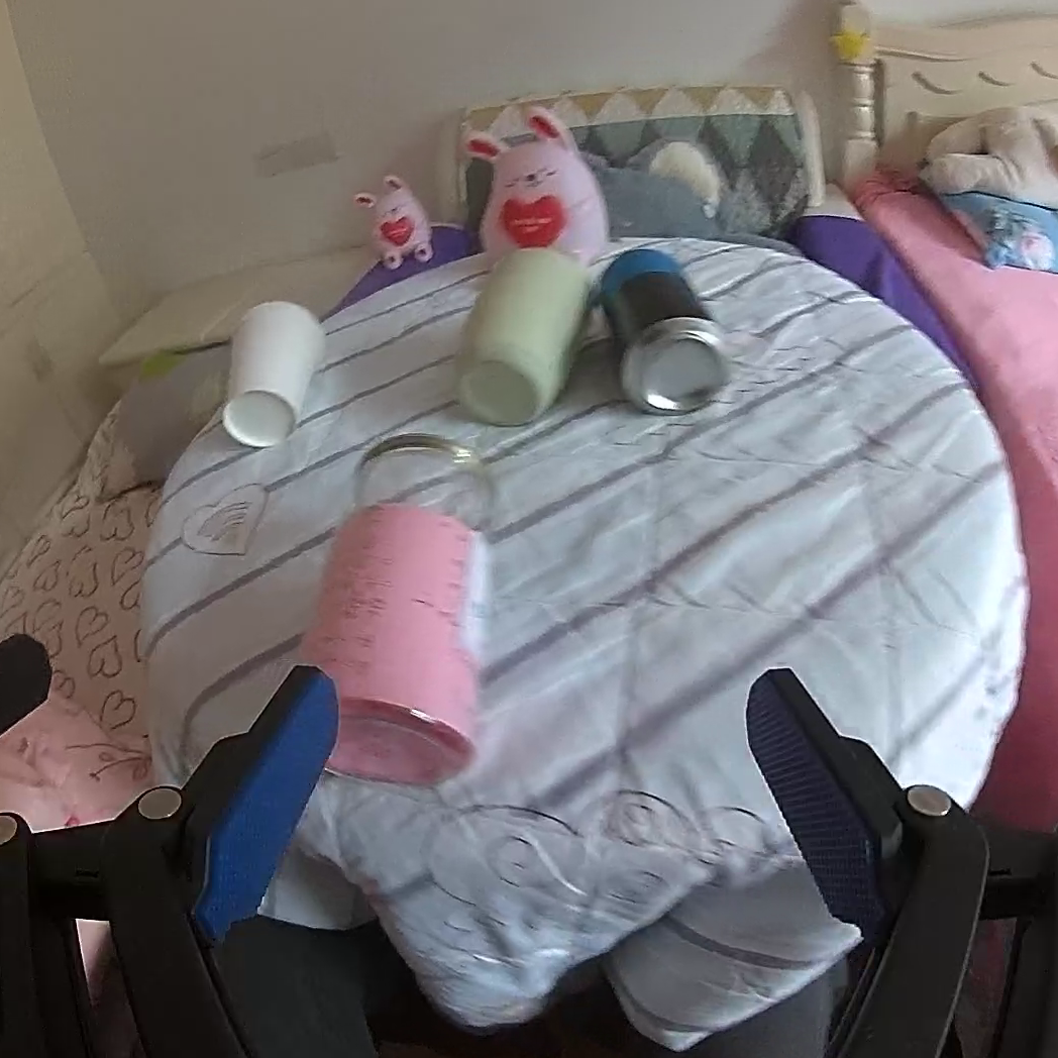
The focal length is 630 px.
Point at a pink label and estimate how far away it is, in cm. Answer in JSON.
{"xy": [397, 613], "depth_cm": 20.2}
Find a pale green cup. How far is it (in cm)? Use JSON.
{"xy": [520, 339], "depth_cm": 34.5}
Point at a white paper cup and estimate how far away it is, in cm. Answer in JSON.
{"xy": [279, 343], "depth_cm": 40.0}
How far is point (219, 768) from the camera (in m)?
0.080
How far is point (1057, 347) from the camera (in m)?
0.589
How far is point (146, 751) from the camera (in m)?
0.587
